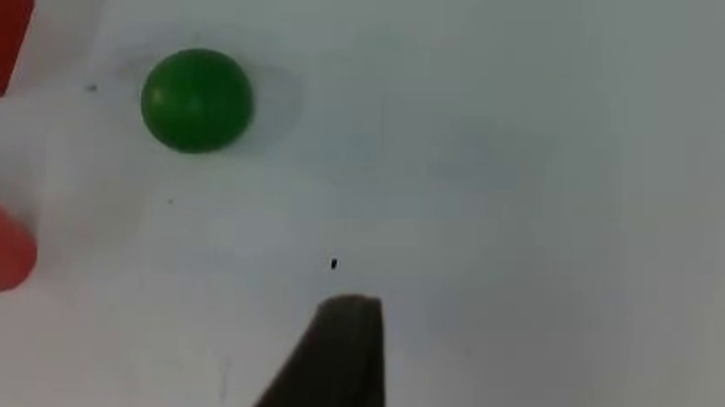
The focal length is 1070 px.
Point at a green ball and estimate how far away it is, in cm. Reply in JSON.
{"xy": [198, 103], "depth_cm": 41.9}
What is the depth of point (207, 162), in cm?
44.8
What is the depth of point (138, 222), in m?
0.43
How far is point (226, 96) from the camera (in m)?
0.42
